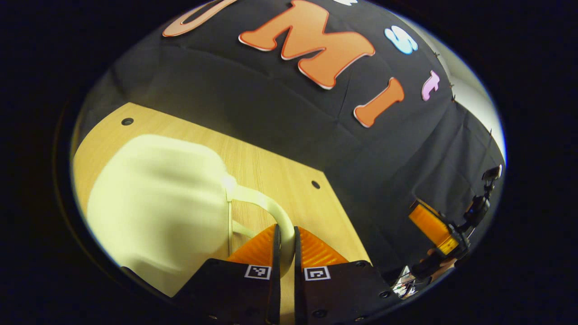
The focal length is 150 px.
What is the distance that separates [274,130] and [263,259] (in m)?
0.576

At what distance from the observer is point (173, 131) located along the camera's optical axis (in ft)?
1.380

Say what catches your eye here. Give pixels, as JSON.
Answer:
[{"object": "suitcase handle", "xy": [276, 208]}, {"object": "cream suitcase", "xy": [158, 207]}]

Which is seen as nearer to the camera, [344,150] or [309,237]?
[309,237]

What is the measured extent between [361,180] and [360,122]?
354 mm

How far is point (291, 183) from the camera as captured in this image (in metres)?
0.627

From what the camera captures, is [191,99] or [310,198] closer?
[191,99]

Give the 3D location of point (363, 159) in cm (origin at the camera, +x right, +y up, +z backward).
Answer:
(39.1, 3.2, -68.9)

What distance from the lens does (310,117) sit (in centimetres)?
56.3

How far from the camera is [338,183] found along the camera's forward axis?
778 millimetres

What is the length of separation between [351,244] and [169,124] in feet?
3.311

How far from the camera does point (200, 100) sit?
1.379ft

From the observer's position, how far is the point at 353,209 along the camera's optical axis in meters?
0.805

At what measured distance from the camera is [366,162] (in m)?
0.684

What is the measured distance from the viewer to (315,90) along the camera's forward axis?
1.501 ft

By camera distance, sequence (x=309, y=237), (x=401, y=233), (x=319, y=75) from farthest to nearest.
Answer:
(x=401, y=233) → (x=319, y=75) → (x=309, y=237)

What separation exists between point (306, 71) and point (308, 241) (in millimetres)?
512

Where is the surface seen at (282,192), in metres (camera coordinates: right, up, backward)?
(-0.025, -0.121, -0.558)
